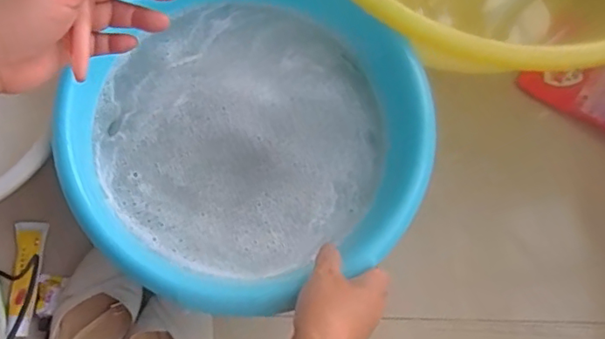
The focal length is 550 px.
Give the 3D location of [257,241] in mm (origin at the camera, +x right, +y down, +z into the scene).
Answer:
(-46, 72, 557)

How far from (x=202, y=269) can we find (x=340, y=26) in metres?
0.31

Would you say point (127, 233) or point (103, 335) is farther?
point (103, 335)

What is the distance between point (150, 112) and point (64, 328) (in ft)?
0.84

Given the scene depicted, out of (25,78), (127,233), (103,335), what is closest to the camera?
(25,78)

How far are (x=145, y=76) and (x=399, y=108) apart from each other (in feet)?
0.91

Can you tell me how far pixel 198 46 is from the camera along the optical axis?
0.61 meters

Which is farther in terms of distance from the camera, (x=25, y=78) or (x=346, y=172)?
(x=346, y=172)

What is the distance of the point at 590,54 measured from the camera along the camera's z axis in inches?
22.91

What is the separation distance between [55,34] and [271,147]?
0.31 meters

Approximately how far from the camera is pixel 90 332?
592 mm

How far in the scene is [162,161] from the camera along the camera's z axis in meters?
0.56

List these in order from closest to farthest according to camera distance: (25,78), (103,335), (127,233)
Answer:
(25,78)
(127,233)
(103,335)

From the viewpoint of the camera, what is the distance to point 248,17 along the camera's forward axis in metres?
0.63

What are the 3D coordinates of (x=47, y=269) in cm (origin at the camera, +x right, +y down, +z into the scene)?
(-29.8, 11.8, 61.9)

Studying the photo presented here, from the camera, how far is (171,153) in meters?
0.57

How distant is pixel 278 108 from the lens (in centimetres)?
60.2

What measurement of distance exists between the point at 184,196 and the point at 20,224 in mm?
226

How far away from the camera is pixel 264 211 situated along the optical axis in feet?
1.87

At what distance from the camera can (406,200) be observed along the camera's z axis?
54.2cm

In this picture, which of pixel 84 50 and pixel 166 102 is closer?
pixel 84 50

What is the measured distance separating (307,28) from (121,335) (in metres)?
0.40

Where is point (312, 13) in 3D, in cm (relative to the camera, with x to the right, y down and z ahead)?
(1.1, -17.7, 62.1)
